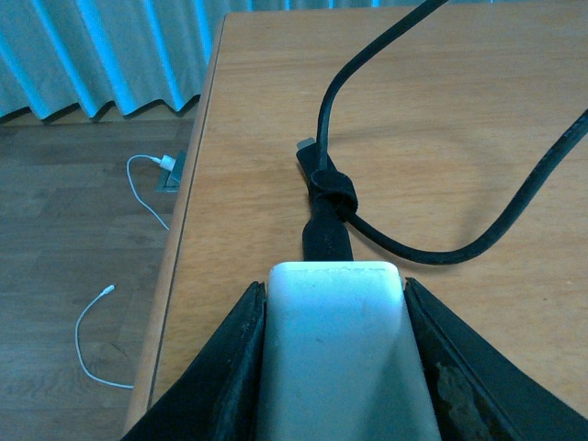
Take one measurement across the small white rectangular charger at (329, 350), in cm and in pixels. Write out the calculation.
Real span ~ 3.4 cm
Edge pixels: (264, 350), (417, 350)
Span in the image = 417 - 264 = 153 px
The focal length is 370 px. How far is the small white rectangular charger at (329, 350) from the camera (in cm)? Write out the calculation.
Depth = focal length * real span / span in the image = 370 * 3.4 / 153 = 8.2 cm
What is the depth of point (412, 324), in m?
0.09
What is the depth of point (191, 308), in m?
0.12
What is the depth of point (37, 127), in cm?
119.1
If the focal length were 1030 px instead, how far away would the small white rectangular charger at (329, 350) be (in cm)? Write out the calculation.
Depth = focal length * real span / span in the image = 1030 * 3.4 / 153 = 22.9 cm
